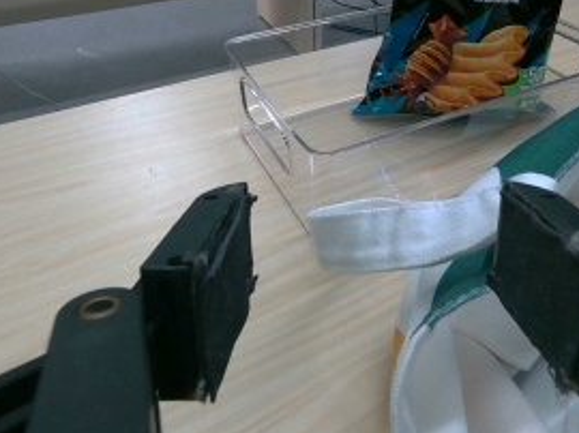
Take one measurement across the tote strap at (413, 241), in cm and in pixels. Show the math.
Actual size ≈ 2.4 cm
Opposite edges: (404, 200), (419, 267)
Size in pixels = √((419 - 404)² + (267 - 200)²) = 69 px
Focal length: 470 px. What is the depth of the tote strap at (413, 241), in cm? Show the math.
Distance from the camera = focal length · actual size / size in pixels = 470 · 2.4 / 69 = 16.3 cm
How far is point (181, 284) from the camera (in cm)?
7.0
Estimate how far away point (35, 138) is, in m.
0.373
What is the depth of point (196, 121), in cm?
39.5
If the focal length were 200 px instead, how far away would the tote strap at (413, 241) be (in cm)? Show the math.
Distance from the camera = focal length · actual size / size in pixels = 200 · 2.4 / 69 = 7.0 cm
